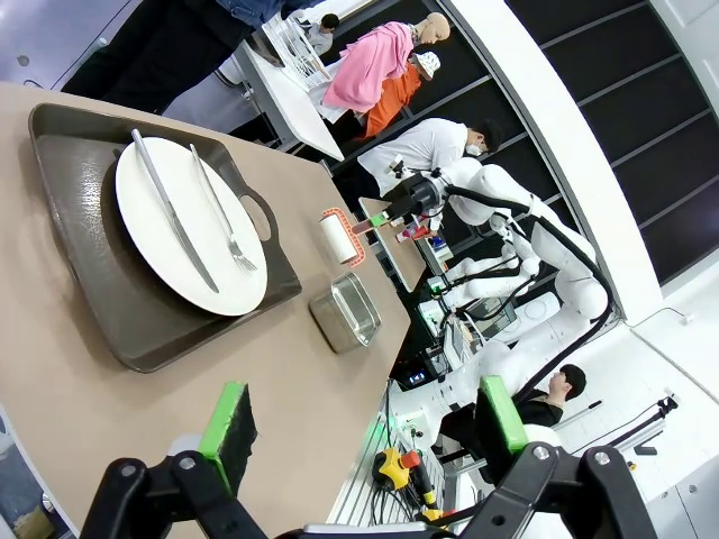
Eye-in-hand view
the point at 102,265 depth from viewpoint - 1.1ft
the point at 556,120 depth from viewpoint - 13.8ft
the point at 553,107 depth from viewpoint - 13.7ft
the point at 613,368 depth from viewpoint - 12.0ft
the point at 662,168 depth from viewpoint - 12.7ft
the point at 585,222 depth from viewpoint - 14.4ft
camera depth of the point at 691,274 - 12.8ft
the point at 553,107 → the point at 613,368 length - 10.0ft
